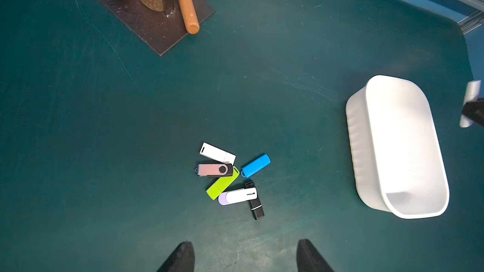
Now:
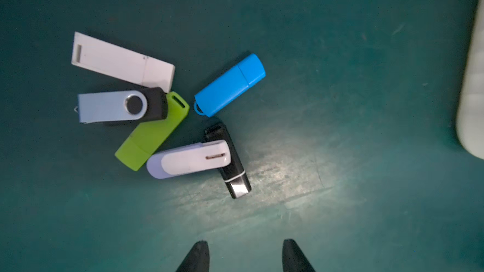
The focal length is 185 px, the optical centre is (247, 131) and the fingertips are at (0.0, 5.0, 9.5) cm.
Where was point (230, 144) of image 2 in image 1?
[256, 190]
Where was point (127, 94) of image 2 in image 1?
[220, 165]
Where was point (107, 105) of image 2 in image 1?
[211, 169]
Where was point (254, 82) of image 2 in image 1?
[266, 164]
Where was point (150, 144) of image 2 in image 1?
[222, 187]
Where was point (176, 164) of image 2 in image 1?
[232, 197]
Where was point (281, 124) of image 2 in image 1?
[276, 185]
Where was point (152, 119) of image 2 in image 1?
[227, 175]
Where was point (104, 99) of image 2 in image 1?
[210, 166]
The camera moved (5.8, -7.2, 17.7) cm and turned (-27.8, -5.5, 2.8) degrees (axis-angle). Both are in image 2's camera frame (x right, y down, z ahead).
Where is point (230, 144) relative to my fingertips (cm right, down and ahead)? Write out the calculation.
Same point in image 1: (256, 190)
Lens distortion: small, but non-square pixels can throw off triangulation
Estimated depth ≈ 13.8 cm
Right of the camera = (x − centre x) × depth / focal length = (230 − 247) × 13.8 / 185 = -1.3 cm
Down from the camera = (y − centre y) × depth / focal length = (144 − 131) × 13.8 / 185 = 1.0 cm
Offset = (right, down, depth) − fingertips = (-1.3, 1.0, 13.8) − (0.0, 5.0, 9.5) = (-1.3, -4.0, 4.3) cm
Is that point where the fingertips would close? no
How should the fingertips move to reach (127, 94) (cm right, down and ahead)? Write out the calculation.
Same point in image 1: (220, 165)
Lens distortion: small
With the camera's turn undone = (220, 165) rotated by (27.8, 5.5, -2.8) degrees = (237, 74)
Parallax in x = 237 − 127 = 110 px
Pixels from centre = 237 − 247 = -10 px
Depth = (focal length × move right − pixels from centre × move ahead) / parallax = (185 × 5.8 − (-10) × 17.7) / 110 = (1073 − (-177)) / 110 = 1250 / 110 = 11.4 cm
Right of the camera = (x − centre x) × depth / focal length = (127 − 247) × 11.4 / 185 = -7.4 cm
Down from the camera = (y − centre y) × depth / focal length = (94 − 131) × 11.4 / 185 = -2.3 cm
Offset = (right, down, depth) − fingertips = (-7.4, -2.3, 11.4) − (0.0, 5.0, 9.5) = (-7.4, -7.3, 1.9) cm
Is that point where the fingertips would close? no
